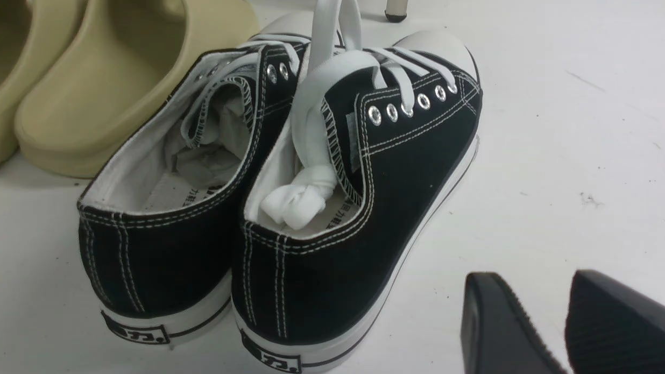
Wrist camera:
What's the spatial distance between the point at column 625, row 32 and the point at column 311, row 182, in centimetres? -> About 41.2 cm.
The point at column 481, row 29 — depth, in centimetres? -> 47.6 cm or so.
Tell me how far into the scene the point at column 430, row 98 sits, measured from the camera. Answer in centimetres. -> Roughly 28.2 cm.
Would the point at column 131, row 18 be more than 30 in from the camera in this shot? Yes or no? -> no
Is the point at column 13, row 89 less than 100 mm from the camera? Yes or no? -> no
